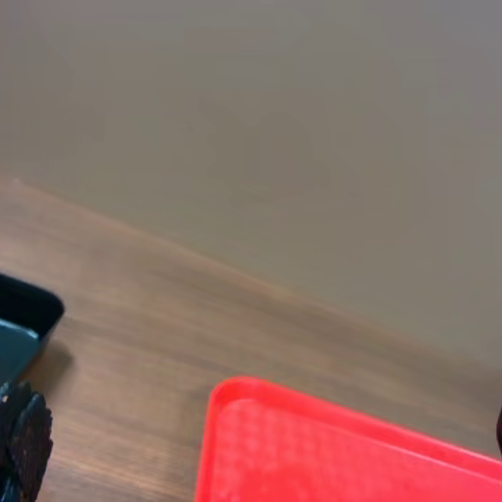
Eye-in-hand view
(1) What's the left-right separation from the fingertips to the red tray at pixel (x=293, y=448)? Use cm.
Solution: 1.6cm right
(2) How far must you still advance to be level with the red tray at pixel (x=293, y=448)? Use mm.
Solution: 196mm
